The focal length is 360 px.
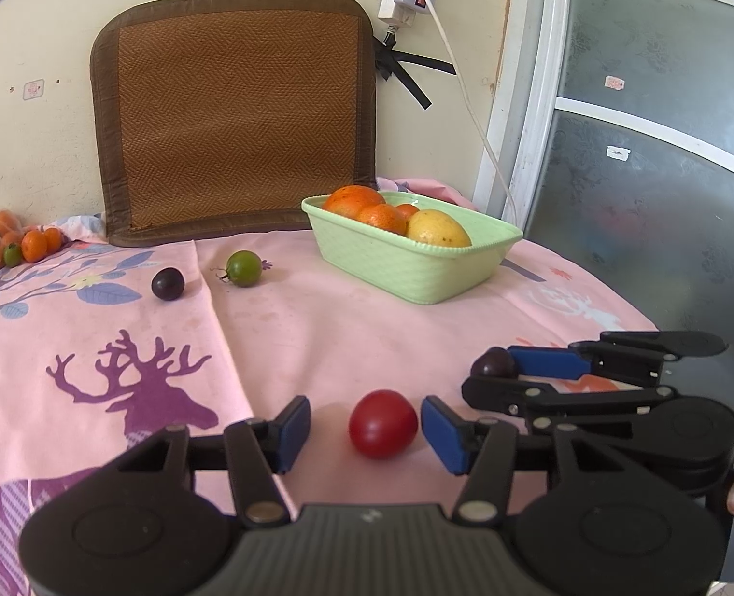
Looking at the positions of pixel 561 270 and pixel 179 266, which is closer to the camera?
pixel 179 266

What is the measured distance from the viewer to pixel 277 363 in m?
0.19

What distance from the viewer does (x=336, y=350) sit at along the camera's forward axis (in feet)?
0.71

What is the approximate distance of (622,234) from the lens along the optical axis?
445 mm

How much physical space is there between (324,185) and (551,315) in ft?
1.19

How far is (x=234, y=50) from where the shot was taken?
355mm

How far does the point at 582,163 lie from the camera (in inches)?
18.91

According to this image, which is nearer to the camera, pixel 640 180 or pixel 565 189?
pixel 640 180

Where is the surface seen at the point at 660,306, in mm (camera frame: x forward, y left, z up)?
(403, -436, -5)

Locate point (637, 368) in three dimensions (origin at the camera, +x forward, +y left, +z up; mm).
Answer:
(150, -145, -35)

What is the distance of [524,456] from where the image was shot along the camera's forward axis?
8.7 centimetres

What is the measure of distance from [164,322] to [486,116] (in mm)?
652

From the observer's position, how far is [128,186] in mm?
378

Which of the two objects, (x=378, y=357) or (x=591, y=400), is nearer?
(x=591, y=400)

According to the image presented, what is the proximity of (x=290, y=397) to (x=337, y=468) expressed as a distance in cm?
4.7

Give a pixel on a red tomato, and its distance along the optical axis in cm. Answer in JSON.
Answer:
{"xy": [383, 423], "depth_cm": 14.1}

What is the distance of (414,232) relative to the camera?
0.922ft

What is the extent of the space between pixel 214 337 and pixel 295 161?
342 mm
